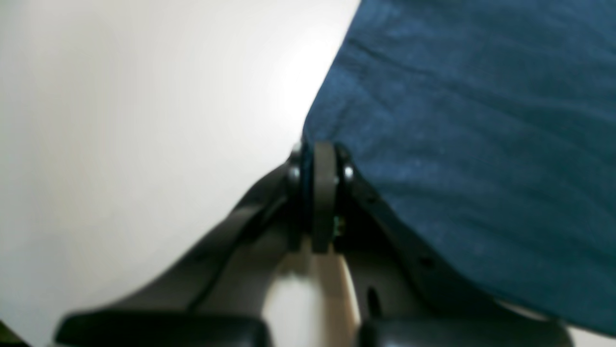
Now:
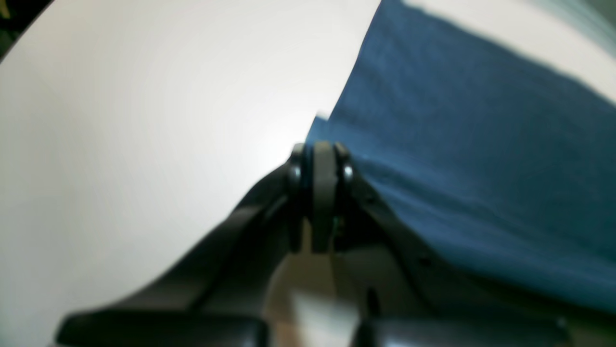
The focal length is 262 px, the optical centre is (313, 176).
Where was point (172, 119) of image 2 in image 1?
out of view
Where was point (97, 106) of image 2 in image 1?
out of view
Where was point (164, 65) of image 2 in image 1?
out of view
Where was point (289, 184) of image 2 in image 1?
on the gripper
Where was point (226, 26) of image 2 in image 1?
out of view
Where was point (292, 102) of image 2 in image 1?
out of view
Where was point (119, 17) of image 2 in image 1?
out of view
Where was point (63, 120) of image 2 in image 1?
out of view
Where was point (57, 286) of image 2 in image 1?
out of view
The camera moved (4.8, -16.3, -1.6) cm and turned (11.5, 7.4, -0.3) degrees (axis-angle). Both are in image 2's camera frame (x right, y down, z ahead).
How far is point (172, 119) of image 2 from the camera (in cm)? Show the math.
Same point in image 1: out of view, so can't triangulate
Depth ≈ 20.5 cm
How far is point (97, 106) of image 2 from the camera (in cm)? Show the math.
Same point in image 1: out of view, so can't triangulate
Depth ≈ 19.9 cm
